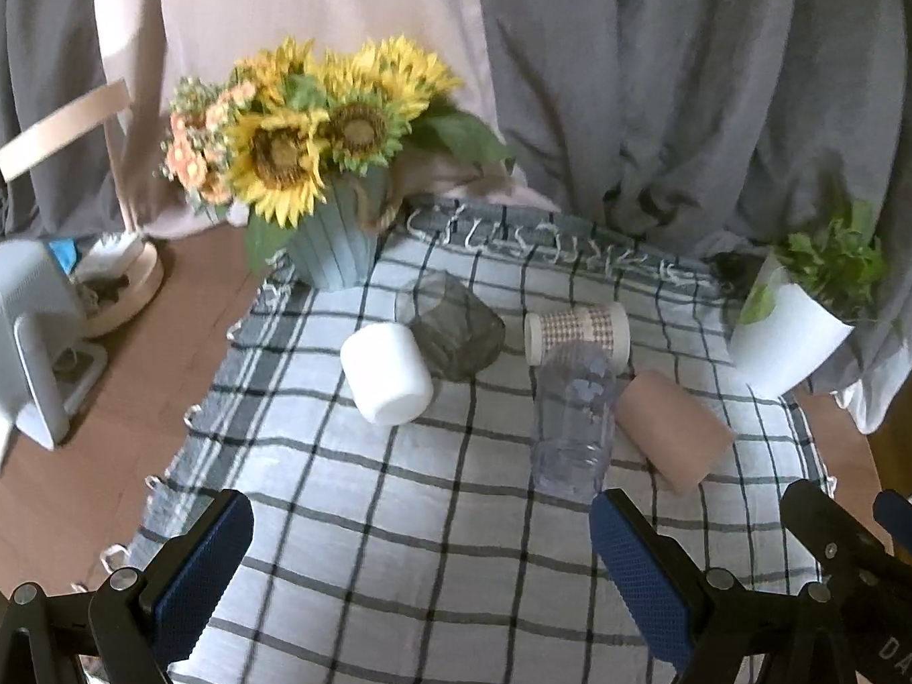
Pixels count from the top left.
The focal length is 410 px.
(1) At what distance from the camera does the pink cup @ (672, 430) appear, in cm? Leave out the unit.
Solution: 30.0
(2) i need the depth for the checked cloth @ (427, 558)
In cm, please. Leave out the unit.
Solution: 28.6
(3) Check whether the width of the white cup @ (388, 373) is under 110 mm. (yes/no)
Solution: yes
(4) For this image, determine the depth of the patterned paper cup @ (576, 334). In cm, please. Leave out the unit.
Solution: 35.8
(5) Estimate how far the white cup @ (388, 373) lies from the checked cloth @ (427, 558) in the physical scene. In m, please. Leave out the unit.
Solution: 0.145
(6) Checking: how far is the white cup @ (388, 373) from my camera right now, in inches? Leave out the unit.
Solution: 12.6
